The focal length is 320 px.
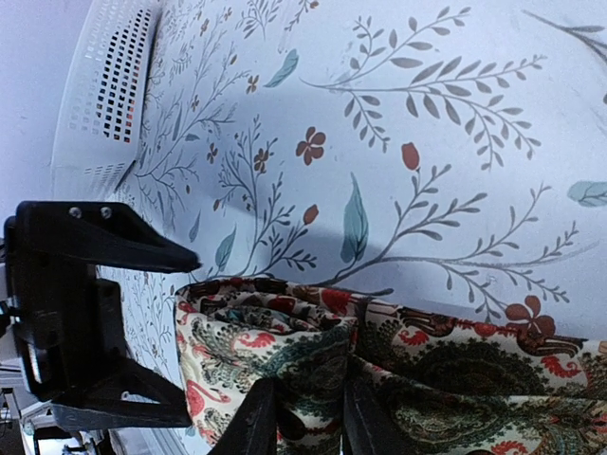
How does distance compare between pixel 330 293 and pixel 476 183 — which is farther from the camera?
pixel 330 293

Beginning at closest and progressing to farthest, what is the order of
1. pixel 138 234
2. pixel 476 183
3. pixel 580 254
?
1. pixel 580 254
2. pixel 476 183
3. pixel 138 234

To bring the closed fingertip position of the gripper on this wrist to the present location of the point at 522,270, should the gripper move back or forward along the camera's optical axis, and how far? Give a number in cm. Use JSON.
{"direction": "back", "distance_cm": 2.1}

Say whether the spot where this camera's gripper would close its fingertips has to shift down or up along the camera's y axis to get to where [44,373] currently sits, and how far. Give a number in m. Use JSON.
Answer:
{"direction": "down", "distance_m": 0.025}

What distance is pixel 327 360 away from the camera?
3.43 inches

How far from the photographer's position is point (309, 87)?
13.7cm

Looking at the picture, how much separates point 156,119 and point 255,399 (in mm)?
320

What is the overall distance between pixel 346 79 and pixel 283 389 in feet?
0.375

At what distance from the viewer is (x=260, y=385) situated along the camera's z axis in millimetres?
83

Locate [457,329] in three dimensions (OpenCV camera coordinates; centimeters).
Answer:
(4.2, 2.9, 7.9)

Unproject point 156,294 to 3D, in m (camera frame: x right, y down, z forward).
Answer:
(-0.139, 0.065, 0.277)

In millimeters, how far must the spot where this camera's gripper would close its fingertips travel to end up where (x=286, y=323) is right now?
23

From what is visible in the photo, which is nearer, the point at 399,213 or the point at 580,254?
the point at 580,254

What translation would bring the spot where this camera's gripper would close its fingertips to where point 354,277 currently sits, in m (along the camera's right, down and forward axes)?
(0.016, -0.034, 0.022)

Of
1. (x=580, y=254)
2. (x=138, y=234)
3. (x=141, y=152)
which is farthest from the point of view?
(x=141, y=152)

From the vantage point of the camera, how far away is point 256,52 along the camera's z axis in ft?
0.563

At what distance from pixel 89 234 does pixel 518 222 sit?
149 mm

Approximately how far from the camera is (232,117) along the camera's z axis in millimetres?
185

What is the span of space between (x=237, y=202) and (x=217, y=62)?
115 mm

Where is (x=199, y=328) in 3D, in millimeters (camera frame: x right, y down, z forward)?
(-33, 33, 95)

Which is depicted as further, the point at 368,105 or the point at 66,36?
the point at 66,36

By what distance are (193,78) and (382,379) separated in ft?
0.835

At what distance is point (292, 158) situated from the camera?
0.469 ft

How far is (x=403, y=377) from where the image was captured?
88 mm

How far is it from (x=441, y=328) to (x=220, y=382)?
7.2cm

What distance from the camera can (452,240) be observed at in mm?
89

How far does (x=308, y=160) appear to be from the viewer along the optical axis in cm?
13.5
